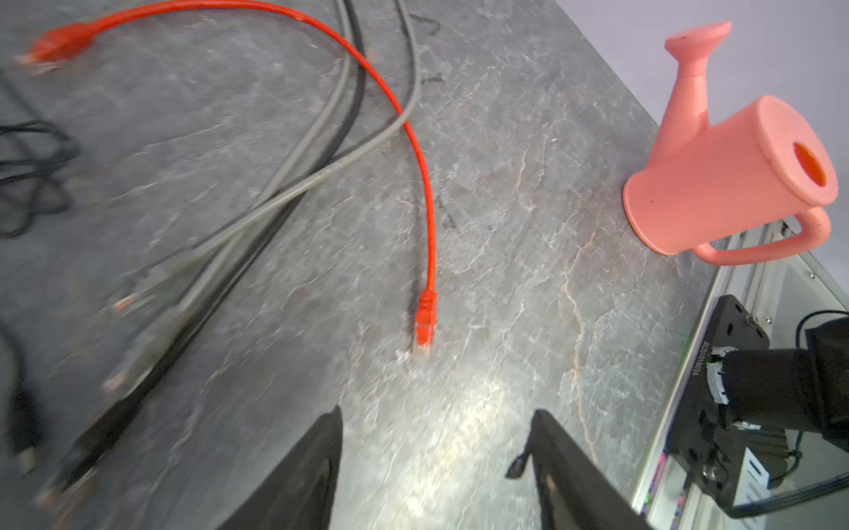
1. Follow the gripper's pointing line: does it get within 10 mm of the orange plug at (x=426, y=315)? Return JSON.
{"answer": false}
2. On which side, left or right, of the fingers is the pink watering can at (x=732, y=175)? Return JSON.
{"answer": "right"}
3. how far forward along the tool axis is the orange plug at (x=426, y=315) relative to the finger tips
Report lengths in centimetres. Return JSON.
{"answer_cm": 10.6}
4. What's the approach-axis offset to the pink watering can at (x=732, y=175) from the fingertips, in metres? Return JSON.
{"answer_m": 0.183}
